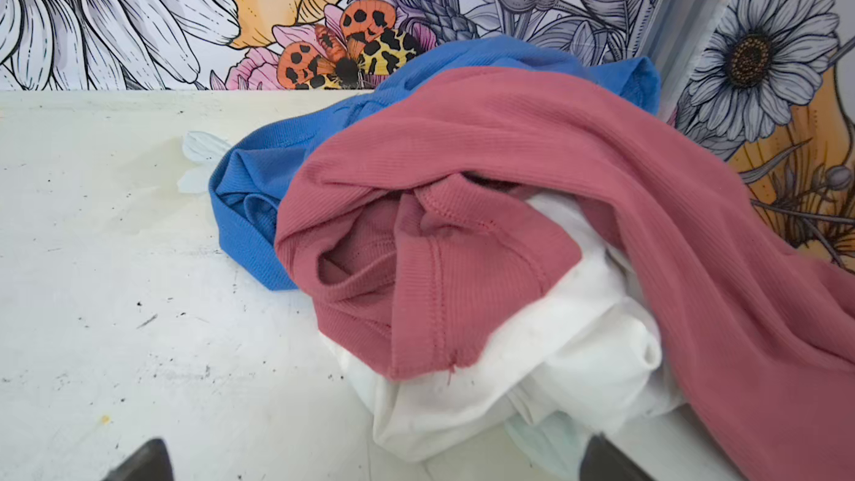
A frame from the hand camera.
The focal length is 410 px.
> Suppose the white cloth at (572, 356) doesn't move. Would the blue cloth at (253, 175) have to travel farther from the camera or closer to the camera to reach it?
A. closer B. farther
A
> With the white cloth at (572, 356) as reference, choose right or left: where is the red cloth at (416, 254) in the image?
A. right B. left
B
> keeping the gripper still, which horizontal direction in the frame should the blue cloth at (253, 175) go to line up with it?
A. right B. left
A
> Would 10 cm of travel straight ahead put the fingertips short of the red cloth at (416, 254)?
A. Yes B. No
B
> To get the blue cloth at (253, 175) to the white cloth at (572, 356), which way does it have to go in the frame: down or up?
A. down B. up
A
